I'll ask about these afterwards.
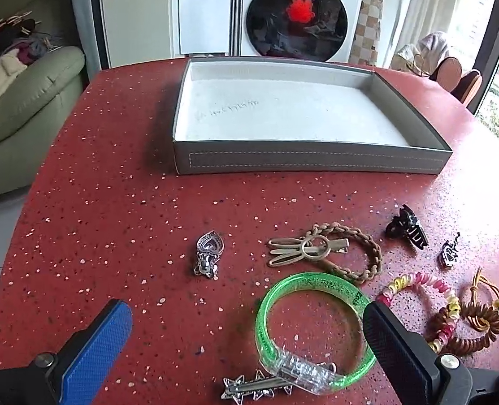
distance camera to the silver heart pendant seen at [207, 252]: 179 millimetres
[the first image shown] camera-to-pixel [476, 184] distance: 272 millimetres
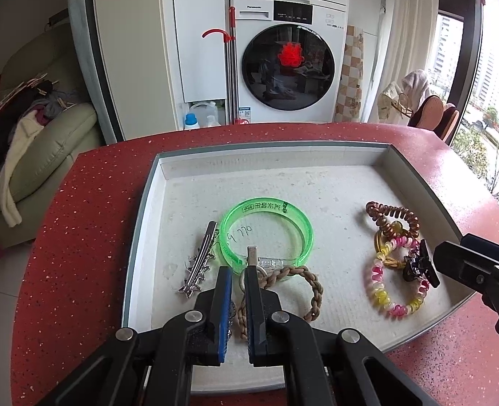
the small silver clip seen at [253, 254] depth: 142 millimetres
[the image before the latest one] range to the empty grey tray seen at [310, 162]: 239 millimetres
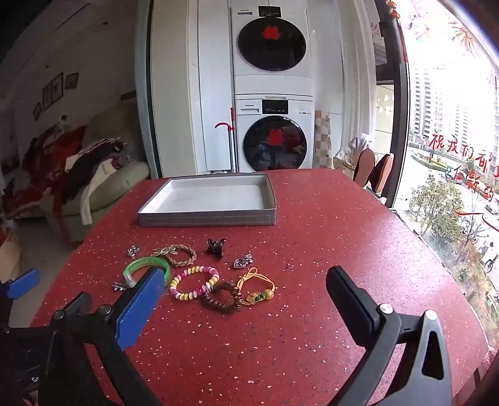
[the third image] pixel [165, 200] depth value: 491 millimetres
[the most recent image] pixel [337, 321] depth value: 185 millimetres
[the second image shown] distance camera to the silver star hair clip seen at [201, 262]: 161 millimetres
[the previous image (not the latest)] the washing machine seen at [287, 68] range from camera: 993 millimetres
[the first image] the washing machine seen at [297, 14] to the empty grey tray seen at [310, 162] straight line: 1199 millimetres
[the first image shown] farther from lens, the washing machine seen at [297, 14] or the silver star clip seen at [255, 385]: The washing machine
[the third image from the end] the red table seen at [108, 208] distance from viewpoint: 208 millimetres
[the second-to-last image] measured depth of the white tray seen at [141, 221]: 161 millimetres
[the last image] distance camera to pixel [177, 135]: 1107 millimetres
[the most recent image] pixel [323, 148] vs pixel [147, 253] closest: Pixel [147, 253]
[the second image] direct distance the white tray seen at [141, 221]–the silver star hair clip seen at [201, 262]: 57 millimetres
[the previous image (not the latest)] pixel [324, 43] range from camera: 893 millimetres
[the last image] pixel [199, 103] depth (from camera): 1254 millimetres
